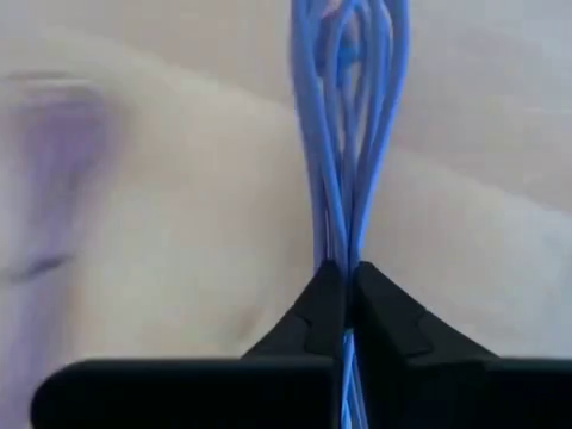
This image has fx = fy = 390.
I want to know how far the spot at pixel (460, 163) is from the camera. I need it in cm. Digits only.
12.8
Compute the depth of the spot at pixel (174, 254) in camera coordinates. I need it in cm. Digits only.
14.9
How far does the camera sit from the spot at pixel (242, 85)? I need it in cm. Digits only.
13.5
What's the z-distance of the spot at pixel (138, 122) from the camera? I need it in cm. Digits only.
14.3
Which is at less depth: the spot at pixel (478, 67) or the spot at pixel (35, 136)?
spot at pixel (478, 67)
